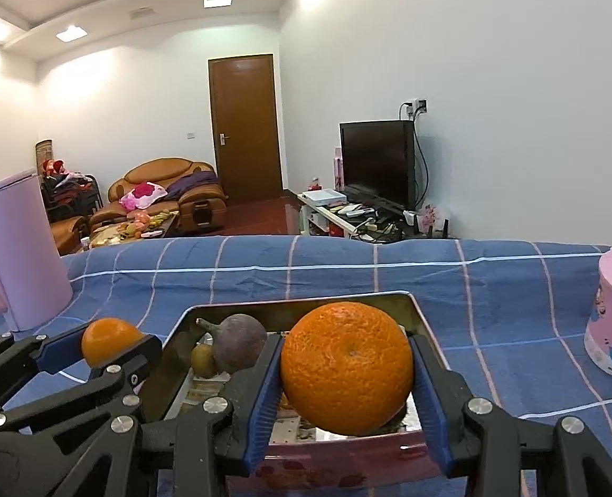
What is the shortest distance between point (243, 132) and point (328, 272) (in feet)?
14.10

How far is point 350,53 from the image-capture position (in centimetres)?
209.4

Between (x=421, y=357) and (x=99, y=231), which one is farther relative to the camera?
(x=99, y=231)

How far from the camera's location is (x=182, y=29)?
3.48 meters

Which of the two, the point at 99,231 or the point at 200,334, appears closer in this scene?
the point at 200,334

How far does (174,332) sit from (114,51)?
4.83m

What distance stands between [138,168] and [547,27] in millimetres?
4137

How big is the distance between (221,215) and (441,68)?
2.63 m

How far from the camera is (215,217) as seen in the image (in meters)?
3.34

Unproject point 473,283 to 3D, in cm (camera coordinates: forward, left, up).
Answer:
(28.3, -16.1, -3.4)

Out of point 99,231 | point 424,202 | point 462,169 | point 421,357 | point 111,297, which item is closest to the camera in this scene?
point 421,357

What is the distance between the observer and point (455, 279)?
290 mm

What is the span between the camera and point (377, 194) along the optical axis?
1.82 m

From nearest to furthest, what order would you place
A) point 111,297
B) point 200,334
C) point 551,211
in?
point 200,334
point 111,297
point 551,211

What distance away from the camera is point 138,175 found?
11.626 ft

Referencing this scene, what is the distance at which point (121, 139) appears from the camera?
3.65 m

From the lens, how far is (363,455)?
0.14m

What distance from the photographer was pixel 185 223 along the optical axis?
3214mm

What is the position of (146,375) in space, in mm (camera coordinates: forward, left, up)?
(137, 80, -61)

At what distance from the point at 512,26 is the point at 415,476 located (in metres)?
1.36

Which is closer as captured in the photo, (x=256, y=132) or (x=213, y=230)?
(x=213, y=230)

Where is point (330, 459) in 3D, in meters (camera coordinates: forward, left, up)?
(0.138, -0.009, -0.106)

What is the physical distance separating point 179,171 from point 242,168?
0.95m
